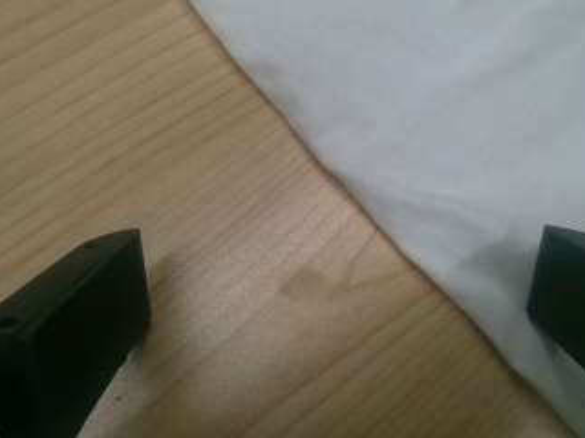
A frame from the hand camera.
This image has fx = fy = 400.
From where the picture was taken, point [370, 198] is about 0.11 metres away.
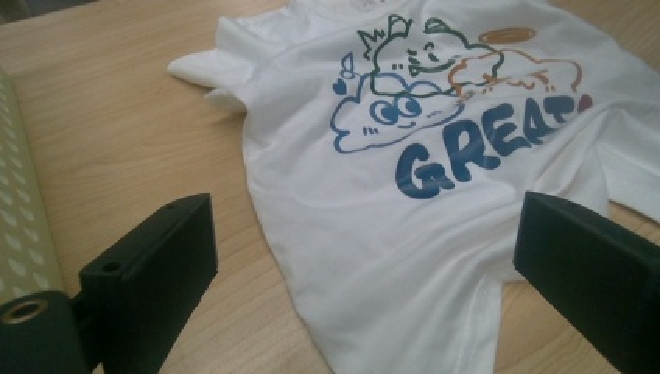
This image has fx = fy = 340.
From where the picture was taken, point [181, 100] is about 0.27 metres away.
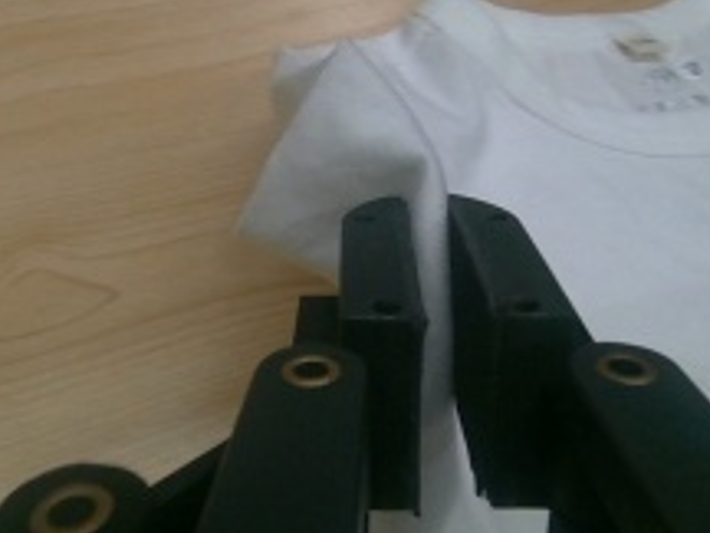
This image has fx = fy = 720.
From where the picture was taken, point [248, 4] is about 0.22 metres away.
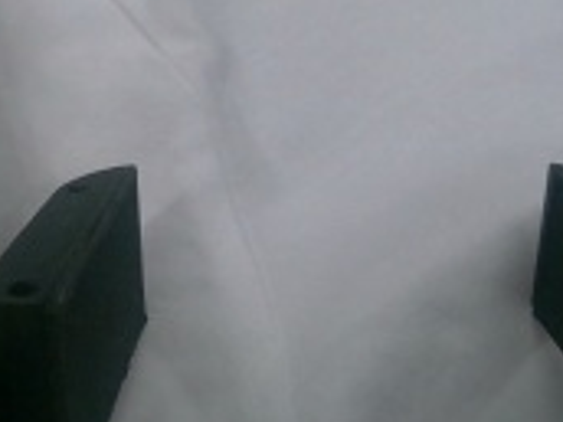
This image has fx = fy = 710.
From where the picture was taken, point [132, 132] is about 0.11 metres away.
